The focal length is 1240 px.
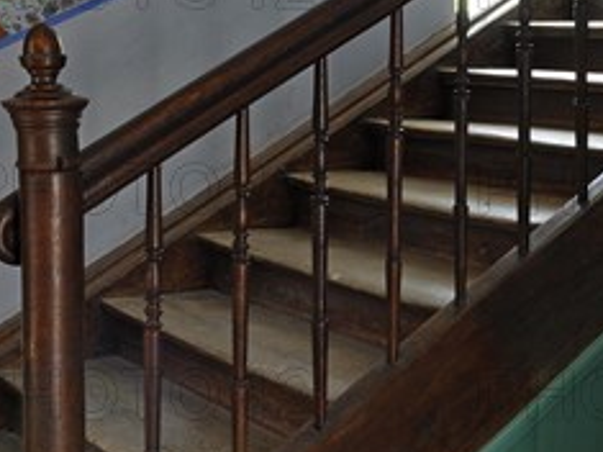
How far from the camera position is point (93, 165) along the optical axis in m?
1.81

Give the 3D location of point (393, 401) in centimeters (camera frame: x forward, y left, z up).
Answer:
(213, -16, -30)

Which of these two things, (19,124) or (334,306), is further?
(334,306)

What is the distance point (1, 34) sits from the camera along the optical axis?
3087mm

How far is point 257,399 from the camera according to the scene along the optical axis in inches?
99.0

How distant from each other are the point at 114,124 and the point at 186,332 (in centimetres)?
74

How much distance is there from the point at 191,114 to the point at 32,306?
1.26 ft

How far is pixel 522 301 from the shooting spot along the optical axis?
7.52 ft

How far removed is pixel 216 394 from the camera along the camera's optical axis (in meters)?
2.71

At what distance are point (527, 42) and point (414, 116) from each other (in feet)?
4.66

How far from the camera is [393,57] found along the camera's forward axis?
2.10m

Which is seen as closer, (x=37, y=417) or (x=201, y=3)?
(x=37, y=417)

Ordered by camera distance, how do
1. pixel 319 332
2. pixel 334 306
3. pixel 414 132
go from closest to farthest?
pixel 319 332 < pixel 334 306 < pixel 414 132

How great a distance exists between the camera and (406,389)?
84.6 inches

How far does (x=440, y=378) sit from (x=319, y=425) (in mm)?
251

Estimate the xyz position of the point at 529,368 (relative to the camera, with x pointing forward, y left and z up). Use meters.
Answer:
(2.32, -0.42, -0.26)

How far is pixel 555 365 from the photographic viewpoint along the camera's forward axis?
2.36 m

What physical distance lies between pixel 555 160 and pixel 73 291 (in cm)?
142

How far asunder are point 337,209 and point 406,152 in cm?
31

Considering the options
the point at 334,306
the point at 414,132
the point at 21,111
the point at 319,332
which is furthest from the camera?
the point at 414,132

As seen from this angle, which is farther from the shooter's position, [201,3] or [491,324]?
[201,3]

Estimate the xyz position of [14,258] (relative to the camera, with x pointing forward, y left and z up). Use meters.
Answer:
(1.79, 0.42, -0.05)

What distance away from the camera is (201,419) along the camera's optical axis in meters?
2.62
